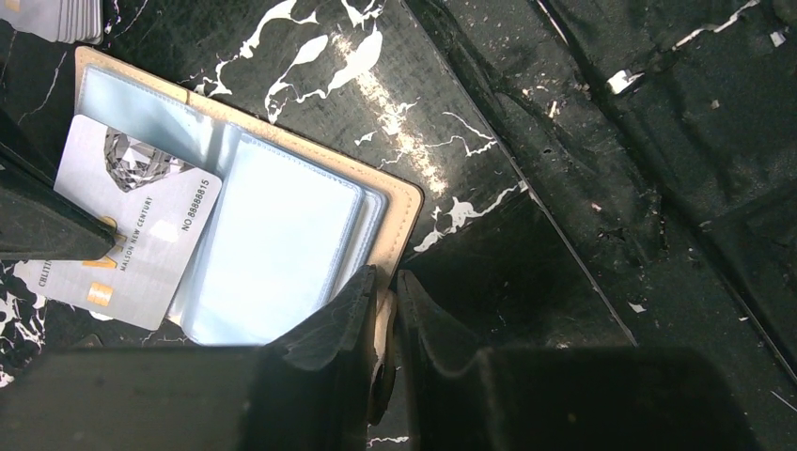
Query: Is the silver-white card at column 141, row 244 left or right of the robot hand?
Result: Left.
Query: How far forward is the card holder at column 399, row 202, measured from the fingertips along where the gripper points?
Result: Roughly 2 centimetres.
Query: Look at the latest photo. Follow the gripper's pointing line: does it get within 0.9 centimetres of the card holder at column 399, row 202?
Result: No.
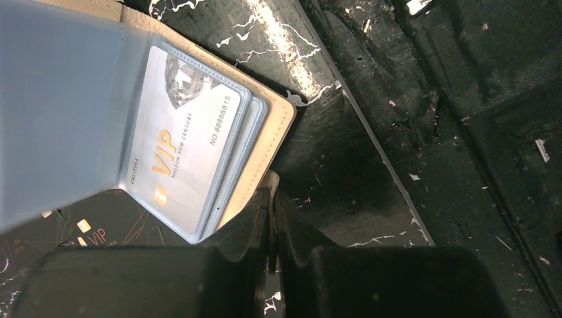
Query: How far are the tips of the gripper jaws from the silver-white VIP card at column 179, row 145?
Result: Roughly 5 centimetres.
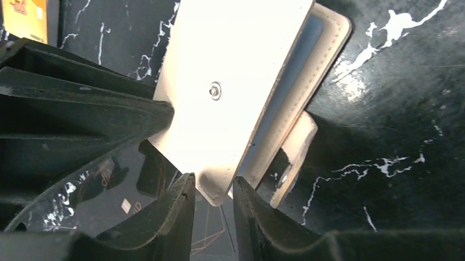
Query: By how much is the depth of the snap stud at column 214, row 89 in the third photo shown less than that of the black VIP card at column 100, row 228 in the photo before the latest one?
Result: 8 centimetres.
